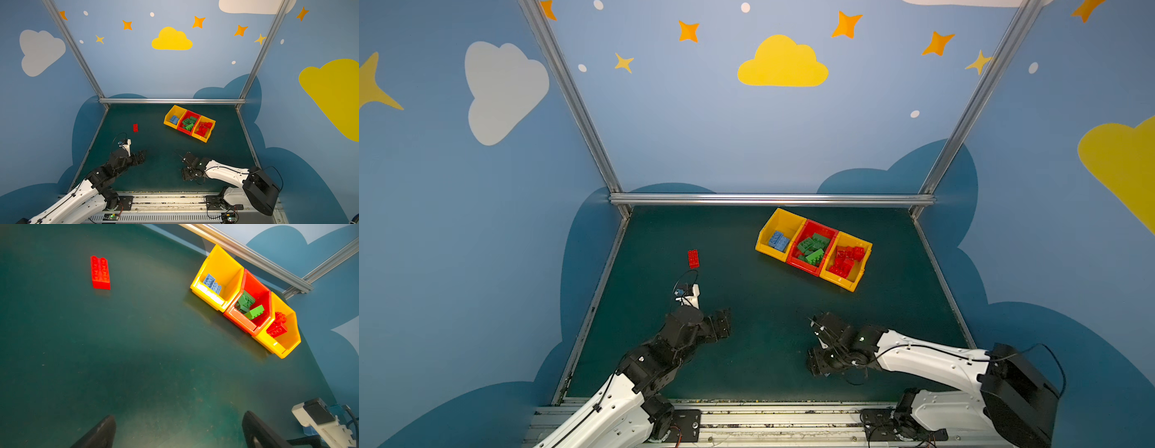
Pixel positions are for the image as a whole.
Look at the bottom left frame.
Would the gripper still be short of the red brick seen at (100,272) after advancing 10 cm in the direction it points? Yes.
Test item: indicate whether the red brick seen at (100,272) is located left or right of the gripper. left
